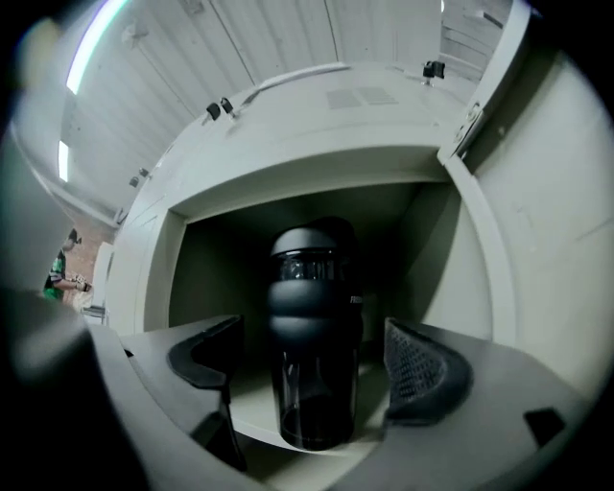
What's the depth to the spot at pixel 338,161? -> ~8.4 centimetres
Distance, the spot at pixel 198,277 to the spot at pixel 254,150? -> ~14.4 centimetres
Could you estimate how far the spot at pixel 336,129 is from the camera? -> ~8.7 centimetres
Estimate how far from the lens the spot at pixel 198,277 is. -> ~13.8 centimetres
